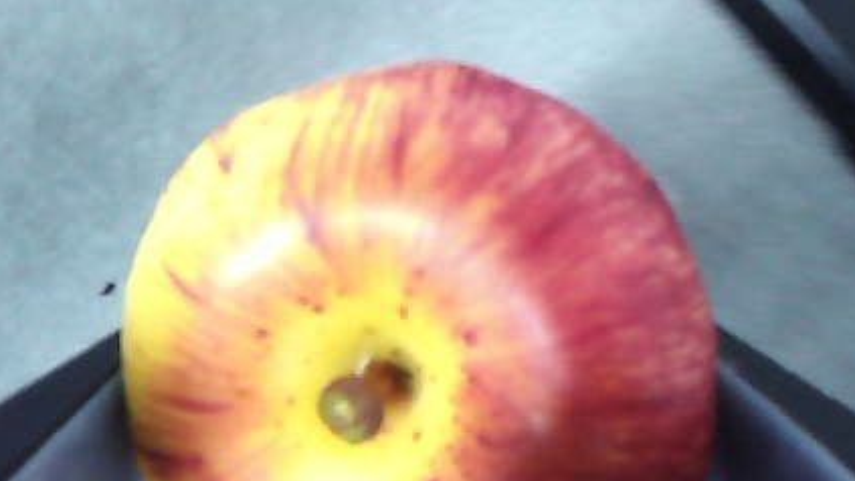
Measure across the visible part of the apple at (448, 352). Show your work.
Real size ≈ 6.2 cm
Opposite edges: (124, 352), (714, 352)
Size in pixels = 714 - 124 = 590 px
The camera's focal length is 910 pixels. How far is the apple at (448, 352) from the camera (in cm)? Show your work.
Distance from the camera = focal length · real size / size in pixels = 910 · 6.2 / 590 = 9.6 cm
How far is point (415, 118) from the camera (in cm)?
9.2
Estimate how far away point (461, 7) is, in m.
0.278
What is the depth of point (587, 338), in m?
0.087
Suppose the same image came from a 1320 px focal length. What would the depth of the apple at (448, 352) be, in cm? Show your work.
Distance from the camera = focal length · real size / size in pixels = 1320 · 6.2 / 590 = 13.9 cm
